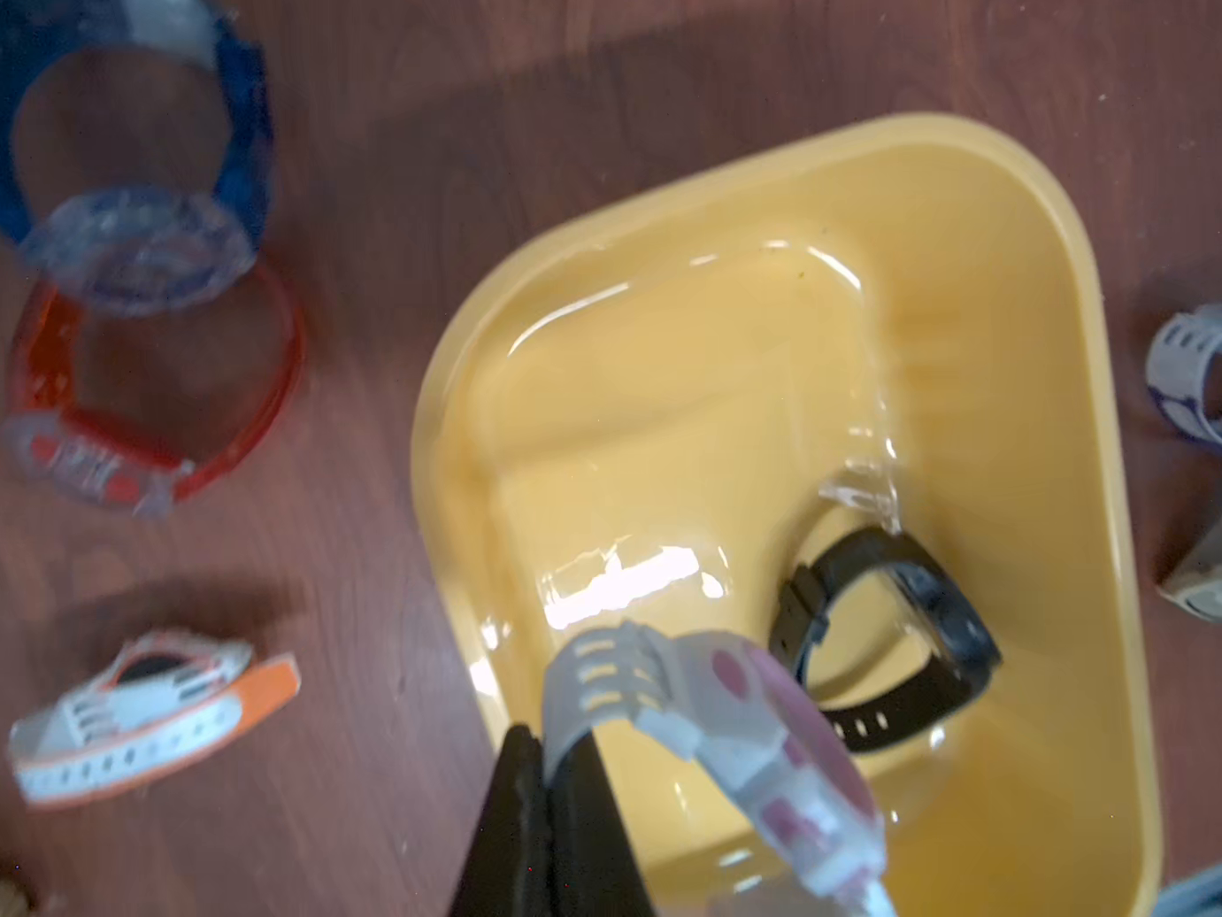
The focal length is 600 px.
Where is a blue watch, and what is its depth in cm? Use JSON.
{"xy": [142, 250], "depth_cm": 13.5}
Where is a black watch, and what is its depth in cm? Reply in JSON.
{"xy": [949, 682], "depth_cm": 19.4}
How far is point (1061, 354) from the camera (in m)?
0.154
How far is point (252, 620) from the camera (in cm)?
19.1
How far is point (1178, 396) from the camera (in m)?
0.219
